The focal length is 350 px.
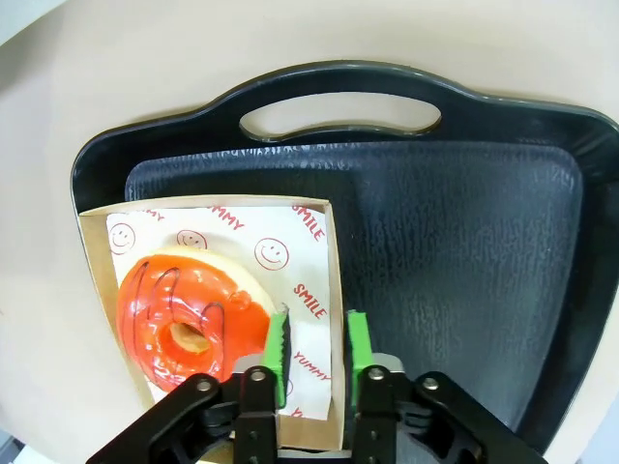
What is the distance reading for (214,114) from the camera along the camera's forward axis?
0.133 meters

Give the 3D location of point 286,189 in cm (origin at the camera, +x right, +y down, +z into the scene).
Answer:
(-1.3, -2.4, 16.4)

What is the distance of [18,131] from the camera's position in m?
0.179

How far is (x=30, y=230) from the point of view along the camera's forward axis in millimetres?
206

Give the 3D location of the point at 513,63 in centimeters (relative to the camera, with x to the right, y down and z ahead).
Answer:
(9.1, -8.1, 12.9)

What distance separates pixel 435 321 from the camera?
177 mm

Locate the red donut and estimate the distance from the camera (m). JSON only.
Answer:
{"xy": [184, 320], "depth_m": 0.145}

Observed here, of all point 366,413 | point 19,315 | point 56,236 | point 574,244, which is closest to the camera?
point 366,413

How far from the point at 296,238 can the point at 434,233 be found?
0.066 meters

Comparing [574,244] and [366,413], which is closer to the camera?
[366,413]

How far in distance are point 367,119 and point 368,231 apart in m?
0.052

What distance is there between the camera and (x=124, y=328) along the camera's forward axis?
0.505 ft

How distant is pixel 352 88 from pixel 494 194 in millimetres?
84

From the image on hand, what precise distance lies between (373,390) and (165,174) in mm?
145

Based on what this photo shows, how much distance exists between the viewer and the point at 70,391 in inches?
10.82

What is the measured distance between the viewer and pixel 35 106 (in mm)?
170

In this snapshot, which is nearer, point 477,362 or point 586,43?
point 586,43

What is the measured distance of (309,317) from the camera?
0.163 metres
